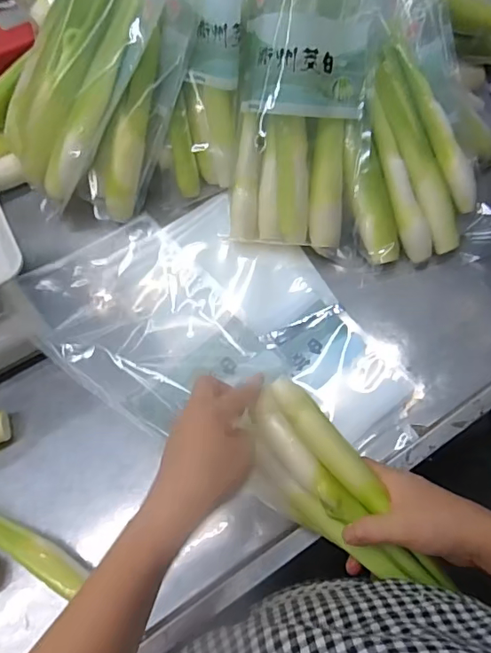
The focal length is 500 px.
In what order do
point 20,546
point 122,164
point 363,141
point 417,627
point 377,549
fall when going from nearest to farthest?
point 417,627, point 377,549, point 20,546, point 363,141, point 122,164

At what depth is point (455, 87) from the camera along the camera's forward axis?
0.574m

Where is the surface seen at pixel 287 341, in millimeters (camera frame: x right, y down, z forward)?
(51, 17, 582)

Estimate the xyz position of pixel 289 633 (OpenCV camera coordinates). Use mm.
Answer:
(26, 179, 289)

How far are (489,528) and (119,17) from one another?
0.636 metres

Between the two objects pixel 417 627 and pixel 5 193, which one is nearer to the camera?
pixel 417 627

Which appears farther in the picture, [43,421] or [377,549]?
[43,421]

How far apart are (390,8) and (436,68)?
0.284ft

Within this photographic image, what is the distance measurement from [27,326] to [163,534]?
331 mm

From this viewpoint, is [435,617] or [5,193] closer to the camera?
[435,617]

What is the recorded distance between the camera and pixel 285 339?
1.916 feet

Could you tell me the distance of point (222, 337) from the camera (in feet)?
1.850

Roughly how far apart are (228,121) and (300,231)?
0.517 ft

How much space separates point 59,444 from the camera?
59.2cm

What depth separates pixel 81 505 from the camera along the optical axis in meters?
0.559

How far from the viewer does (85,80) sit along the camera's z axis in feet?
2.026

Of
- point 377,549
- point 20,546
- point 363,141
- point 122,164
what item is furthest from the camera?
point 122,164

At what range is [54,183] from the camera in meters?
0.673

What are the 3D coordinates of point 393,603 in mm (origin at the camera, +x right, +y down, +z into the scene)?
(98, 182, 318)

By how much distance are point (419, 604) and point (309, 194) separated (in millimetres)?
444

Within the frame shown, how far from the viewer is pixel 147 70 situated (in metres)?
0.605

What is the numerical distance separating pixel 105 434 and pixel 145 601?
262 mm

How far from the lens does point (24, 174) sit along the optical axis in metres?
0.705
